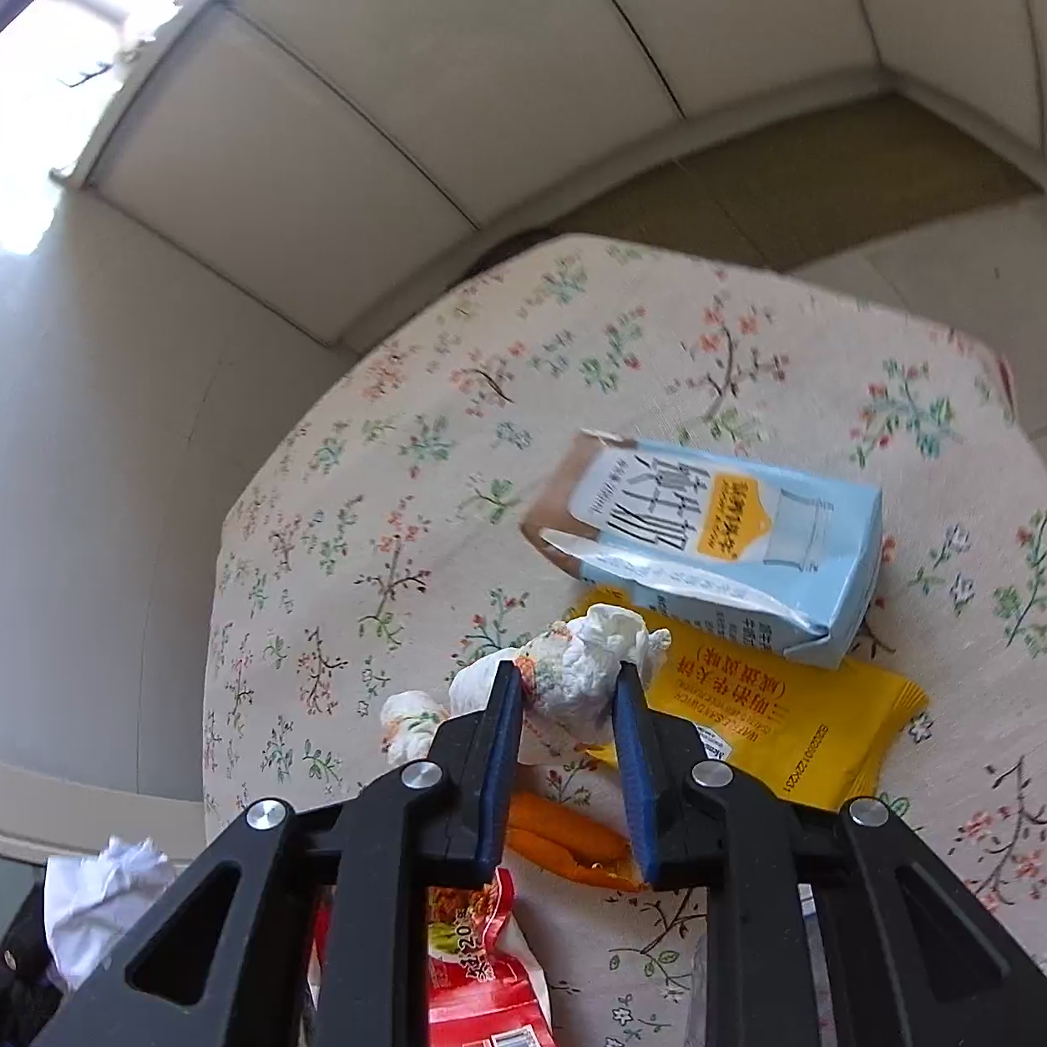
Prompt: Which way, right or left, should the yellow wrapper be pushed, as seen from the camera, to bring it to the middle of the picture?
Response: left

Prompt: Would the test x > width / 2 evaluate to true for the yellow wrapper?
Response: yes

